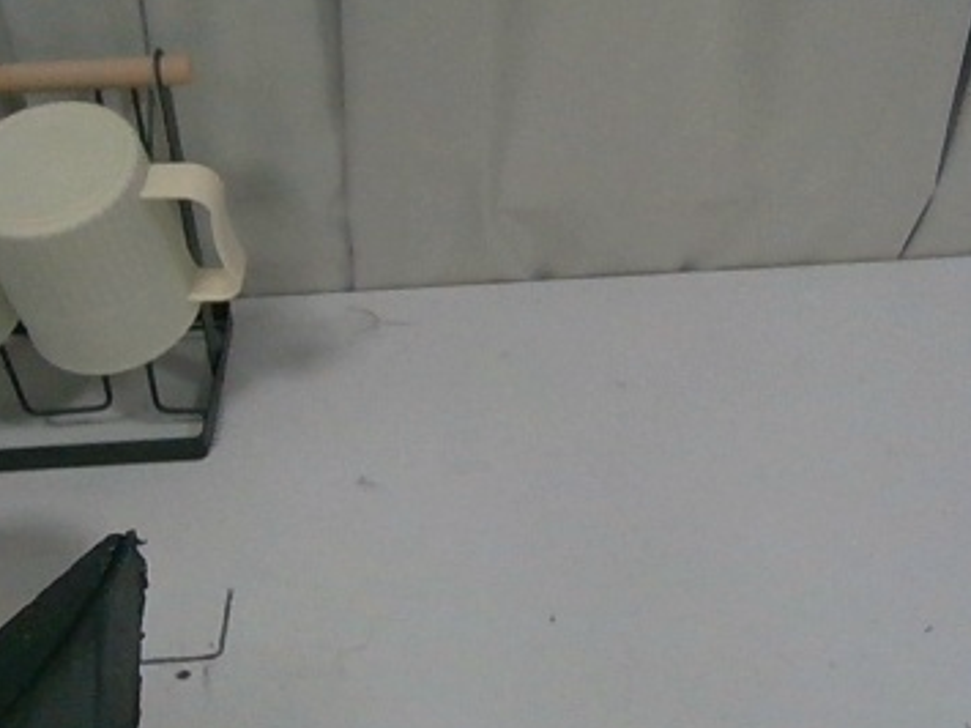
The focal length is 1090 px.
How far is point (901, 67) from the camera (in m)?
0.575
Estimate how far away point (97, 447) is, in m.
0.520
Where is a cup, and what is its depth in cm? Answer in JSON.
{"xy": [67, 212], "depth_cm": 42.2}
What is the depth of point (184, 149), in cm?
56.9
